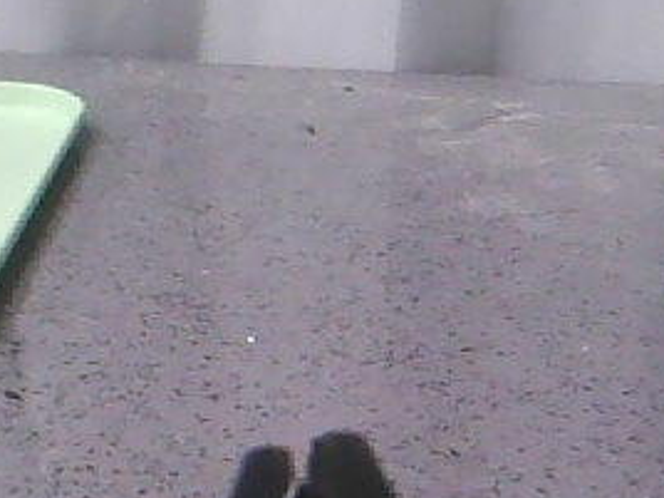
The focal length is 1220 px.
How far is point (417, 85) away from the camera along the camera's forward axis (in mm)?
647

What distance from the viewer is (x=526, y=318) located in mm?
393

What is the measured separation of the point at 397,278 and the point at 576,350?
6.8 cm

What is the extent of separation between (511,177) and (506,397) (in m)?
0.189

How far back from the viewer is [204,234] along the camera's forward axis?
1.444ft

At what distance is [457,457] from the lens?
0.316m

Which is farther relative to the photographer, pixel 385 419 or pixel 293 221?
pixel 293 221

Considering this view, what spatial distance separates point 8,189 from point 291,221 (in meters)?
0.108

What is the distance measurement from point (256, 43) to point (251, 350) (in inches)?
13.07

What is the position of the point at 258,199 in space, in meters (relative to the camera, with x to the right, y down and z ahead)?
(-0.029, -0.019, 0.475)

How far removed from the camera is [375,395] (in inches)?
13.46

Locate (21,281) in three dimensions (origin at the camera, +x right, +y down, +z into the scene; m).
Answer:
(-0.101, 0.010, 0.393)

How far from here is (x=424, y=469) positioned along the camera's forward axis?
31.0cm

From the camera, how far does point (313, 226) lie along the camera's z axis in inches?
17.90

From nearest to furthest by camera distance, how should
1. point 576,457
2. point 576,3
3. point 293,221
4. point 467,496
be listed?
1. point 467,496
2. point 576,457
3. point 293,221
4. point 576,3

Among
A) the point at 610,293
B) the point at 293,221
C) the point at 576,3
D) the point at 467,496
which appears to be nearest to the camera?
the point at 467,496

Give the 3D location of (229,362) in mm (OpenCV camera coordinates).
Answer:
(-30, 33, 354)

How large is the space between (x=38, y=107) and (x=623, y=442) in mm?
320

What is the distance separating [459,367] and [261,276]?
0.271 ft

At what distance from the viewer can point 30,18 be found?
0.650 m

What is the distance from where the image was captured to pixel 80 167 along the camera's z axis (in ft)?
1.632

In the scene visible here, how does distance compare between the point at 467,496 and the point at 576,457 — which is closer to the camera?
the point at 467,496
